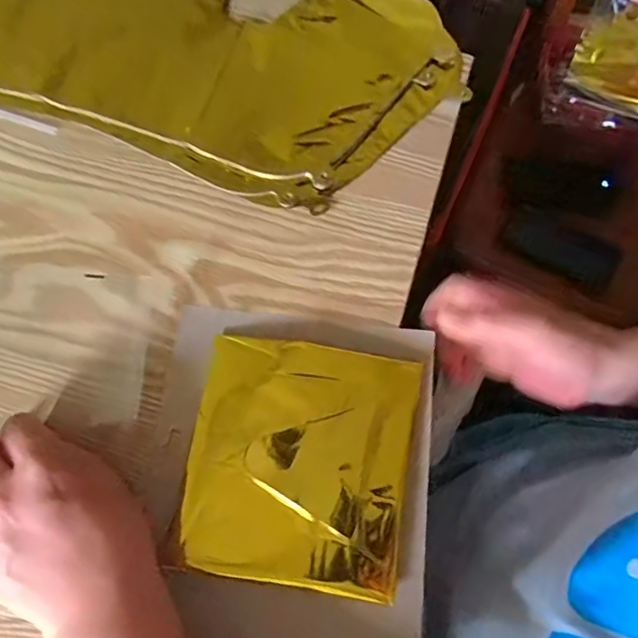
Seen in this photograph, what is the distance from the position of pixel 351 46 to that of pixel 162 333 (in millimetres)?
270

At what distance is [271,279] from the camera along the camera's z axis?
1.169 ft

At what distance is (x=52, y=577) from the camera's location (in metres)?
0.225

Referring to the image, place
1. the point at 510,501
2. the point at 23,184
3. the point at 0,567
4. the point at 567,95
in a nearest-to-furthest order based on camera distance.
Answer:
the point at 0,567 → the point at 510,501 → the point at 23,184 → the point at 567,95

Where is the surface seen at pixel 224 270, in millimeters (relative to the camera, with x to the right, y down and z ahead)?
(-64, -30, 358)

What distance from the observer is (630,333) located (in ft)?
1.055

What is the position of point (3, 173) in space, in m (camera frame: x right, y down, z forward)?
(-0.226, -0.101, 0.385)

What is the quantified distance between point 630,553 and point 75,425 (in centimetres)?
28.8

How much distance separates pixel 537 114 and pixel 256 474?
0.726 metres

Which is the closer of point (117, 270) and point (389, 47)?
point (117, 270)

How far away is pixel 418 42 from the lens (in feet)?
1.461

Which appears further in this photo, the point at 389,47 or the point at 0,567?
the point at 389,47

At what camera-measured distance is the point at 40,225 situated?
1.206ft

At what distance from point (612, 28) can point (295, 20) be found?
67.7cm

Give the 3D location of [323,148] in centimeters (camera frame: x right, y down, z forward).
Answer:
(0.2, -11.9, 39.2)

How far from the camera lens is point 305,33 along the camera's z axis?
436 millimetres

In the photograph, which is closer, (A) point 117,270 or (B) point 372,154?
(A) point 117,270

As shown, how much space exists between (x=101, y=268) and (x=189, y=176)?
9.1cm

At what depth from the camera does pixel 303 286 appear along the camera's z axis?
355mm

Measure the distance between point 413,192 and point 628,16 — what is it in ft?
2.378

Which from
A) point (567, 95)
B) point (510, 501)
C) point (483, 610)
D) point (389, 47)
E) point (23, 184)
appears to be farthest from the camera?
point (567, 95)

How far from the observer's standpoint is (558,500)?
27.0 centimetres

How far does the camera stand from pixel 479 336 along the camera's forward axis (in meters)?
0.307
